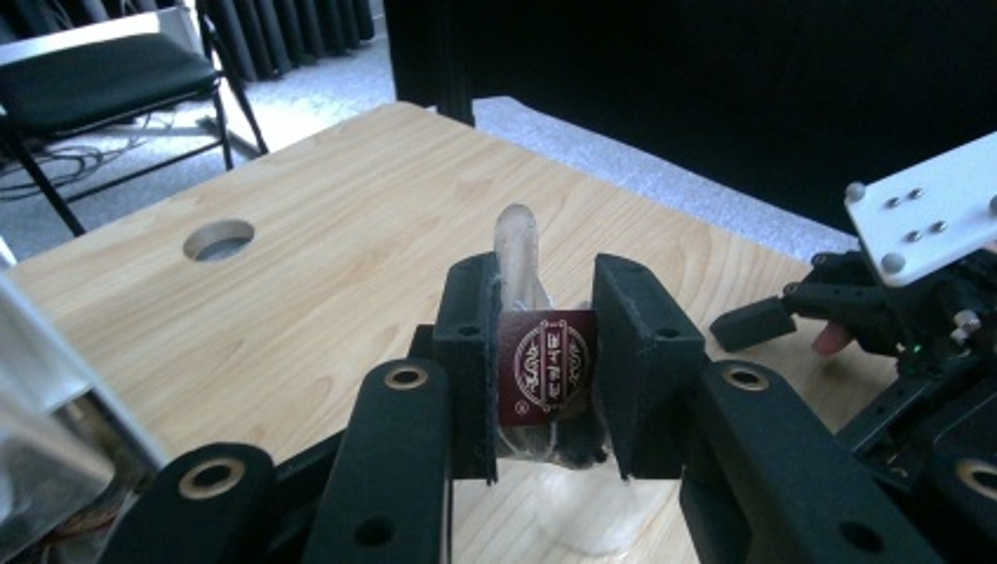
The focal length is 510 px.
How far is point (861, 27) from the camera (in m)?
0.922
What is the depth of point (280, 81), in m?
2.128
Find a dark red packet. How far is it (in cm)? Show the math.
Pixel: (544, 337)
Endpoints: (547, 311), (547, 421)
Size in the image = 421 - 311 = 110 px
Physical size ≈ 2.1 cm
Depth = focal length * physical size / size in the image = 510 * 2.1 / 110 = 9.7 cm
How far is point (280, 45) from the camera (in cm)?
211.4
